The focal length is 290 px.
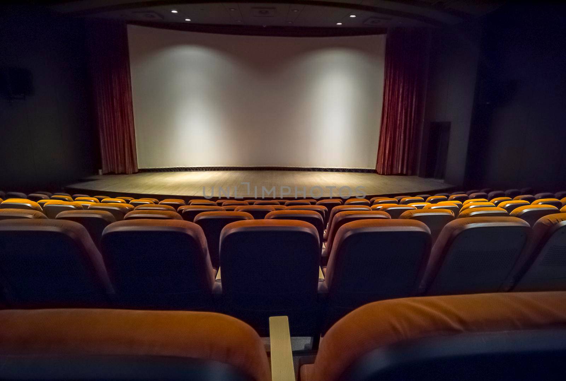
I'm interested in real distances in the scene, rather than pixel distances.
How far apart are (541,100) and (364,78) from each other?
4748 mm

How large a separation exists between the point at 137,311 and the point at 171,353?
119mm

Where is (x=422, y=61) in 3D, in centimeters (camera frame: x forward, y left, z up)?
(878, -420, 388)

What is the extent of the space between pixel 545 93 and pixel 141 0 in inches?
343

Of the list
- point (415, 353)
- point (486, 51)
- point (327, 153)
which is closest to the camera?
point (415, 353)

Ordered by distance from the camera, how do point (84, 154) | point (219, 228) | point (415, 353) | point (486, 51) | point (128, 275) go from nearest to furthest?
point (415, 353)
point (128, 275)
point (219, 228)
point (486, 51)
point (84, 154)

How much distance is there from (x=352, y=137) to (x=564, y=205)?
6.63 metres

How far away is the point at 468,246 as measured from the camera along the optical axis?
56.7 inches

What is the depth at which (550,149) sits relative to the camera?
550 cm

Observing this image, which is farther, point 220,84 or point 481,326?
point 220,84

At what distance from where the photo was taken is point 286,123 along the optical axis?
9594 millimetres

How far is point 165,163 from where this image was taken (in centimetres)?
940

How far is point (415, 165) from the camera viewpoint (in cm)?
925

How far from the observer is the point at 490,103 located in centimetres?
669

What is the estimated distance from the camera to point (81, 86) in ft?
26.1

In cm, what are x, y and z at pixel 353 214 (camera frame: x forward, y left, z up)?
(214, -52, -17)

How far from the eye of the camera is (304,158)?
384 inches

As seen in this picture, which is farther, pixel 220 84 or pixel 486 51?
pixel 220 84

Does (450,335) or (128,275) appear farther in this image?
(128,275)

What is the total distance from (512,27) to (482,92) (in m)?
1.33

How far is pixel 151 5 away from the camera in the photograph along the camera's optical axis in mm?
6934

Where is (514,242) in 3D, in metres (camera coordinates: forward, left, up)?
(1.48, -1.17, -0.26)

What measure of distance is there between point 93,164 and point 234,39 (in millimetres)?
5647
